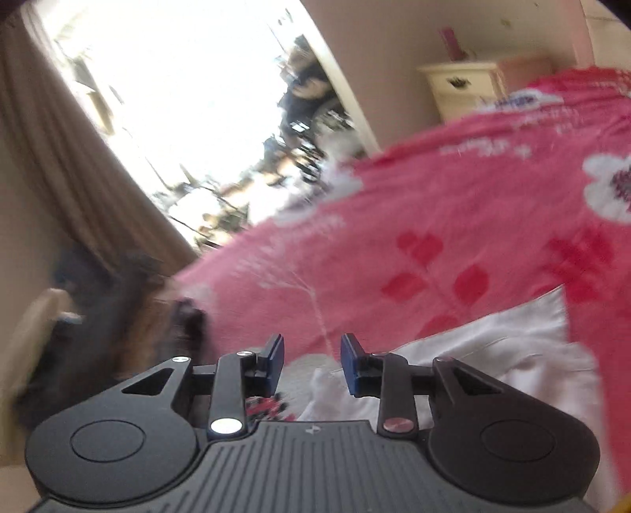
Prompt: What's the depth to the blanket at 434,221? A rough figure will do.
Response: ~357 millimetres.

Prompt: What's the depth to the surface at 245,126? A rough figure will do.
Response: ~2132 millimetres.

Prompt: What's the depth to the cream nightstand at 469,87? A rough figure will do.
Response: ~816 millimetres.

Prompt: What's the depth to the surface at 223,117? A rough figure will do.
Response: ~2073 millimetres.

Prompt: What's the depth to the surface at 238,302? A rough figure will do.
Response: ~435 millimetres.

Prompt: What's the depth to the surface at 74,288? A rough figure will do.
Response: ~1175 millimetres.

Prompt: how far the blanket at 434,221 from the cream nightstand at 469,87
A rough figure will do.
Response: ~876 millimetres.

